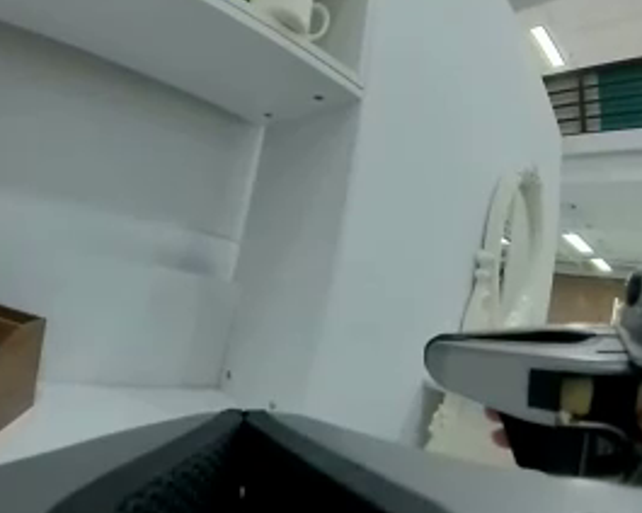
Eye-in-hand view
### please estimate depth for the cup
Reply in plain English.
About 395 millimetres.

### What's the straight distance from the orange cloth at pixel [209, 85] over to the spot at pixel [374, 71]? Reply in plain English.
This image doesn't seem to have an orange cloth in it.

